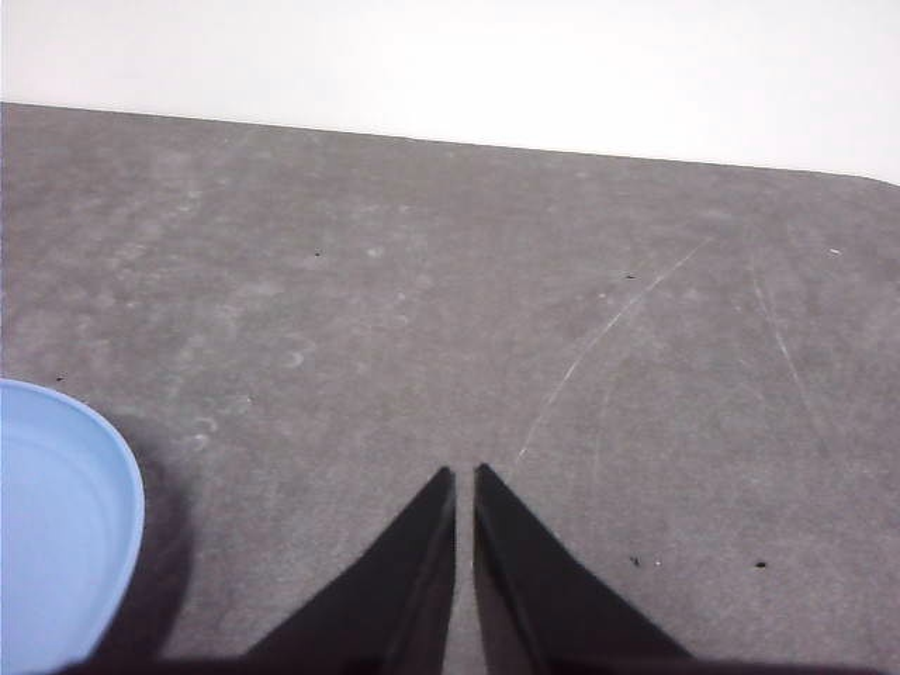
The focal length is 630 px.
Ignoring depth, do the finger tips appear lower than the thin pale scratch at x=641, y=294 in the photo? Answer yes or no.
Yes.

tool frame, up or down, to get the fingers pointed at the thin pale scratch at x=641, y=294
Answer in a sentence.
It's down.

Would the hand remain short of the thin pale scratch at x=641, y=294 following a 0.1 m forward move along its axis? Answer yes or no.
yes

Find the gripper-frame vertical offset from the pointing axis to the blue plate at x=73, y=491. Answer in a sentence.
You'd move 0.075 m down.

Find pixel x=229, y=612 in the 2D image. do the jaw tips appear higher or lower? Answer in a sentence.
The jaw tips are higher in the 2D image.

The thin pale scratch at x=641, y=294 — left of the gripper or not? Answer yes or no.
no

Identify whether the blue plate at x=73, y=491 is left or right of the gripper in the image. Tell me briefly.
Going by the photo, left.

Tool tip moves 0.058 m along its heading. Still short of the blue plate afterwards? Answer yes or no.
yes

